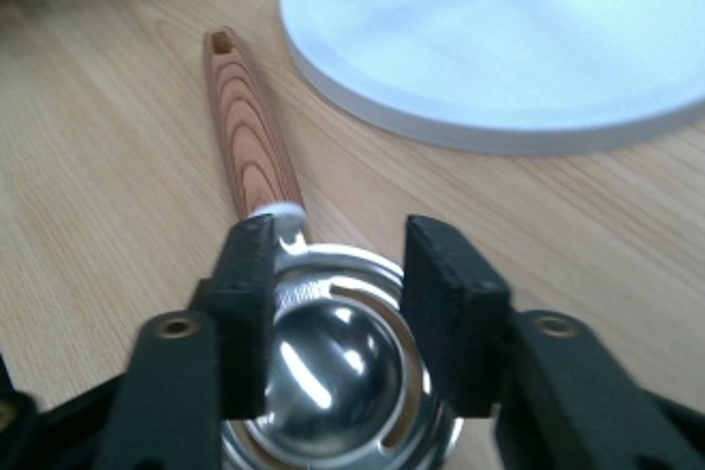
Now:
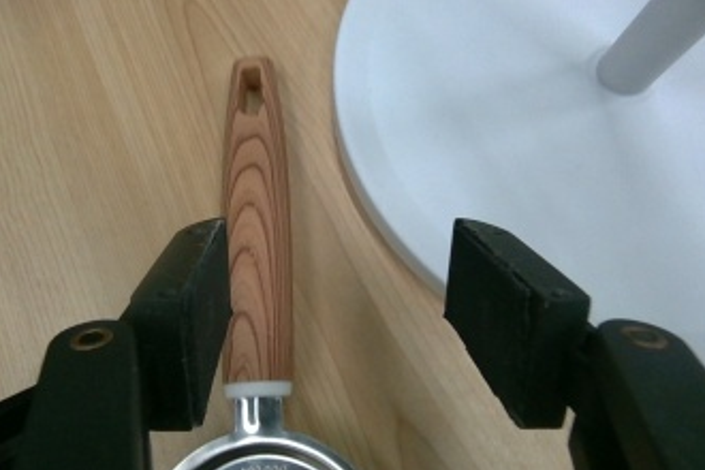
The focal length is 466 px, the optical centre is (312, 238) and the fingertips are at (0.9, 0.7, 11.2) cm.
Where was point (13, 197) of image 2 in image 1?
[29, 175]
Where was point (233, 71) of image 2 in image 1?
[204, 38]
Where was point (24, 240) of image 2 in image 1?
[41, 201]
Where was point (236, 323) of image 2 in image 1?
[244, 171]
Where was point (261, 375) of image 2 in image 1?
[277, 200]
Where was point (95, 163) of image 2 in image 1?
[98, 135]
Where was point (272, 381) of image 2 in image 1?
[286, 204]
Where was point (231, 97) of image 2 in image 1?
[206, 54]
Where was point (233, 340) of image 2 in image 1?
[245, 183]
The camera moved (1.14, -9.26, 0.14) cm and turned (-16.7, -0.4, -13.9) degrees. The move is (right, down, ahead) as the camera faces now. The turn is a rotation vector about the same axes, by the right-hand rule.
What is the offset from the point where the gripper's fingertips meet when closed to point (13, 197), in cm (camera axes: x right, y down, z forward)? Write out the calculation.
Same point in image 1: (29, 175)
Lens distortion: small
With the camera's turn undone = (29, 175) rotated by (16.7, 0.4, 13.9) degrees = (46, -48)
Parallax in y = -48 − 197 = -245 px
Pixels from centre = -48 − 238 = -286 px
Depth = (focal length × move down − pixels from centre × move ahead) / parallax = (466 × (-9.26) − (-286) × 0.14) / (-245) = (-4315.16 − (-40.04)) / (-245) = -4275.12 / (-245) = 17.4 cm
Right of the camera = (x − centre x) × depth / focal length = (13 − 312) × 17.4 / 466 = -11.2 cm
Down from the camera = (y − centre y) × depth / focal length = (197 − 238) × 17.4 / 466 = -1.5 cm
From the fingertips = (right, down, depth) − fingertips = (-11.2, -1.5, 17.4) − (0.9, 0.7, 11.2) = (-12.1, -2.2, 6.2) cm
Would the fingertips close on that exact spot? no
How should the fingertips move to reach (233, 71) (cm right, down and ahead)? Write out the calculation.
Same point in image 1: (204, 38)
Lens distortion: small
With the camera's turn undone = (204, 38) rotated by (16.7, 0.4, 13.9) degrees = (266, -177)
Parallax in y = -177 − 71 = -248 px
Pixels from centre = -177 − 238 = -415 px
Depth = (focal length × move down − pixels from centre × move ahead) / parallax = (466 × (-9.26) − (-415) × 0.14) / (-248) = (-4315.16 − (-58.1)) / (-248) = -4257.06 / (-248) = 17.2 cm
Right of the camera = (x − centre x) × depth / focal length = (233 − 312) × 17.2 / 466 = -2.9 cm
Down from the camera = (y − centre y) × depth / focal length = (71 − 238) × 17.2 / 466 = -6.2 cm
From the fingertips = (right, down, depth) − fingertips = (-2.9, -6.2, 17.2) − (0.9, 0.7, 11.2) = (-3.8, -6.9, 6.0) cm
Would the fingertips close on that exact spot? no
